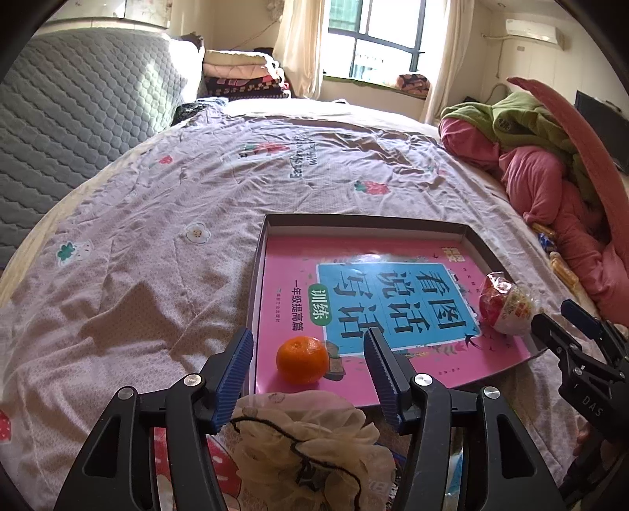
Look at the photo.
| the small orange tangerine @ (302, 359) z distance from camera | 15.7 centimeters |
| the pink book @ (299, 260) z distance from camera | 27.4 centimeters |
| the spot at (407, 142) z distance from camera | 70.8 centimeters |
